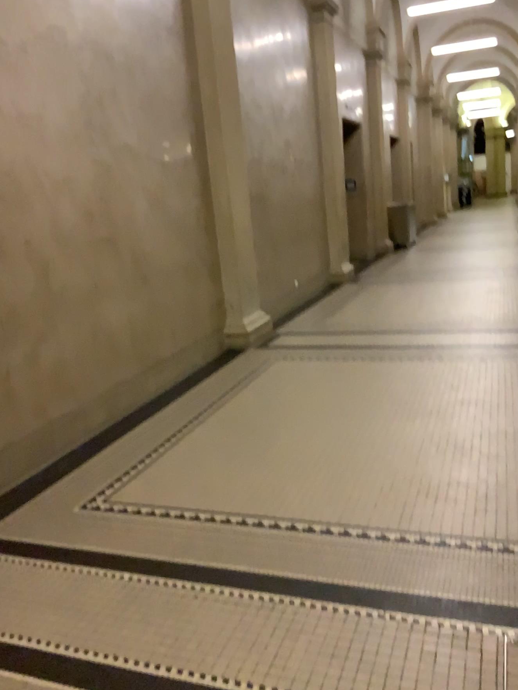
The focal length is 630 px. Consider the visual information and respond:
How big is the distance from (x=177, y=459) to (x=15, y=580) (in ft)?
3.77

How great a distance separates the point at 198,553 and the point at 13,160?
2.44 metres

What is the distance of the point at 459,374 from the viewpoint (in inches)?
176

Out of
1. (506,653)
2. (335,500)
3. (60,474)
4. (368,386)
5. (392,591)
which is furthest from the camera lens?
(368,386)

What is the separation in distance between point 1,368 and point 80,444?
70 centimetres

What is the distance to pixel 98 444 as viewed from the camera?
3.86 meters

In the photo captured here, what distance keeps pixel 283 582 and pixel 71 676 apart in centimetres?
78

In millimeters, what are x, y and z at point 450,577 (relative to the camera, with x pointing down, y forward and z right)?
(835, 2285, 689)

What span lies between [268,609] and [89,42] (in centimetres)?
381

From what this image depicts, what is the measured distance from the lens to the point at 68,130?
4060 mm

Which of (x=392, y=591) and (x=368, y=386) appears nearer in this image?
(x=392, y=591)

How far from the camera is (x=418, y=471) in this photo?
3098mm

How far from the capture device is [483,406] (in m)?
3.83

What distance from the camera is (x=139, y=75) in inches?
192

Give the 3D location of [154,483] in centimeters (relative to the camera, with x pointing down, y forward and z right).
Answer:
(71, 326, -54)

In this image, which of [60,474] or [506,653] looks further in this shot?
[60,474]

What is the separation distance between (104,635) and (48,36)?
3.44 metres

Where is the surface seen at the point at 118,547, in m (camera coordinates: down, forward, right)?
(0.87, 2.70, -0.60)

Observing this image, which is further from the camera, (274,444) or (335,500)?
(274,444)

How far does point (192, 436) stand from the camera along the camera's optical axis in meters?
3.83

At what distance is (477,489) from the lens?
2867 millimetres

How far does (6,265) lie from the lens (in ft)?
11.6

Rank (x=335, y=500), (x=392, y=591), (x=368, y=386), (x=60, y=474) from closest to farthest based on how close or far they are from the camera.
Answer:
(x=392, y=591)
(x=335, y=500)
(x=60, y=474)
(x=368, y=386)
